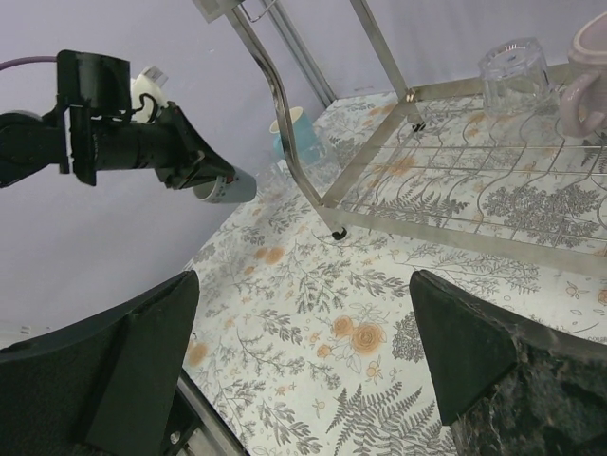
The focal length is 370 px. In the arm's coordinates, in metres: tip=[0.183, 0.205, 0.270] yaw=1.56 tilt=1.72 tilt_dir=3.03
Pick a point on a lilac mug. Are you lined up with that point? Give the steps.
Lilac mug: at (584, 97)
Going straight down, the gripper lands: below the picture
Gap right in the picture ≈ 0.221 m
Gap up in the picture ≈ 0.260 m
Picture right, in the arm's axes = (cos(yaw), sin(yaw)) = (cos(1.56), sin(1.56)) = (0.011, 1.000)
Picture up, in the arm's axes = (-sin(yaw), cos(yaw)) = (-1.000, 0.011)
Move = gap right · picture right + gap up · picture up = 0.221 · (0.011, 1.000) + 0.260 · (-1.000, 0.011) = (-0.258, 0.224) m
Goal = tip + move = (0.183, 0.205) + (-0.258, 0.224) = (-0.075, 0.429) m
Distance to move = √((-0.258)² + 0.224²) = 0.342 m
Lined up (within 0.02 m)? 0.342 ≥ 0.02, so no
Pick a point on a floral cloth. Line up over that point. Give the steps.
Floral cloth: at (306, 356)
Going straight down, the gripper lands: below the picture
Gap right in the picture ≈ -0.164 m
Gap up in the picture ≈ 0.155 m
Picture right, in the arm's axes = (cos(yaw), sin(yaw)) = (cos(1.56), sin(1.56)) = (0.011, 1.000)
Picture up, in the arm's axes = (-sin(yaw), cos(yaw)) = (-1.000, 0.011)
Move = gap right · picture right + gap up · picture up = -0.164 · (0.011, 1.000) + 0.155 · (-1.000, 0.011) = (-0.157, -0.162) m
Goal = tip + move = (0.183, 0.205) + (-0.157, -0.162) = (0.026, 0.043) m
Distance to move = √((-0.157)² + (-0.162)²) = 0.226 m
Lined up already (within 0.02 m)? 0.226 ≥ 0.02, so no
